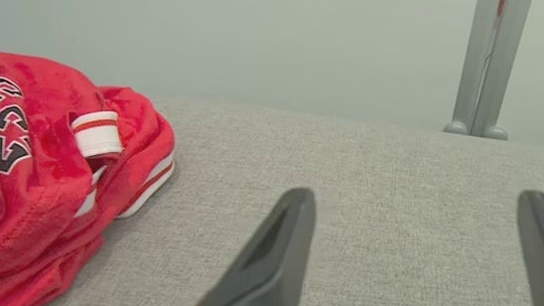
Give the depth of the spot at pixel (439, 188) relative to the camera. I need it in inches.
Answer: 13.5 inches
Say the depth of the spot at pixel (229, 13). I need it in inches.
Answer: 29.4 inches
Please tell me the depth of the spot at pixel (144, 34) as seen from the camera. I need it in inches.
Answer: 31.1 inches
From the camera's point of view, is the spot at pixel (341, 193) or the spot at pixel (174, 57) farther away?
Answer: the spot at pixel (174, 57)
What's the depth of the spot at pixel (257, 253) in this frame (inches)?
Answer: 3.5 inches
